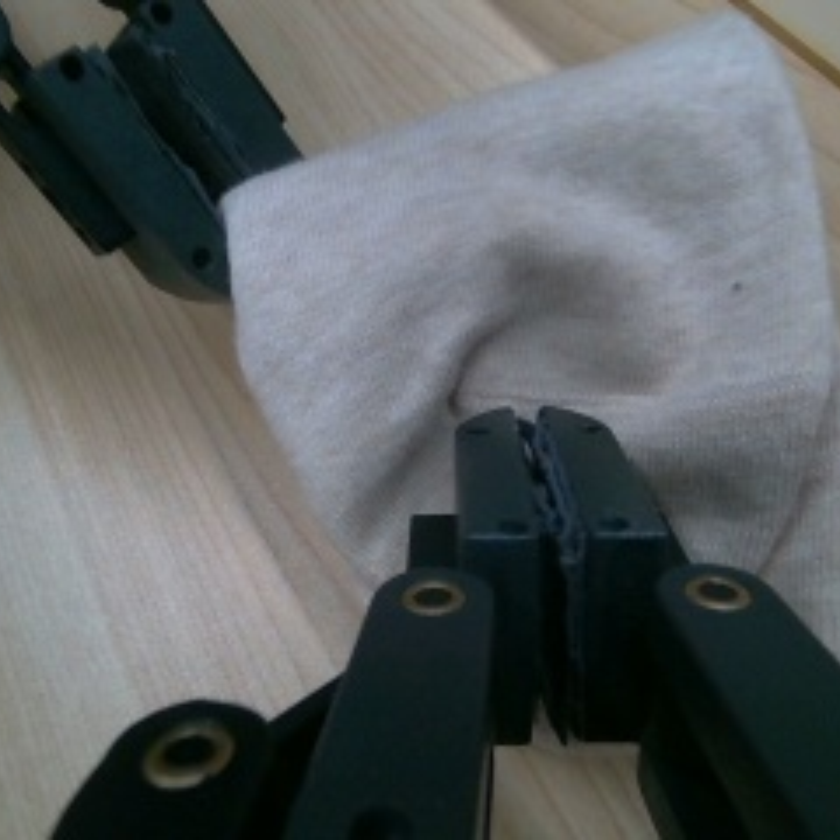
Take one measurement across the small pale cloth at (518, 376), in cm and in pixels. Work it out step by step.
Physical size ≈ 6.6 cm
Opposite edges: (270, 423), (835, 318)
Size in pixels = √((835 − 270)² + (423 − 318)²) = 575 px
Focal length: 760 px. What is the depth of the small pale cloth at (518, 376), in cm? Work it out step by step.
Distance = focal length × physical size ÷ size in pixels = 760 × 6.6 ÷ 575 = 8.7 cm
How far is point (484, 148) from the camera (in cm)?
8.9
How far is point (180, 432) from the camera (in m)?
0.13
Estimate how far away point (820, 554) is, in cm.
9.2
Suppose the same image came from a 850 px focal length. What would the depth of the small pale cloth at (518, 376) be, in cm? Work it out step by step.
Distance = focal length × physical size ÷ size in pixels = 850 × 6.6 ÷ 575 = 9.8 cm
